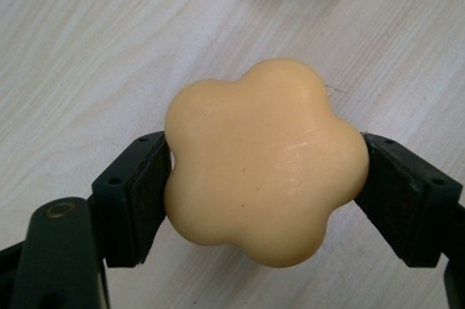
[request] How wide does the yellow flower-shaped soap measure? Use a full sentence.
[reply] The yellow flower-shaped soap is approximately 5.8 cm in width.
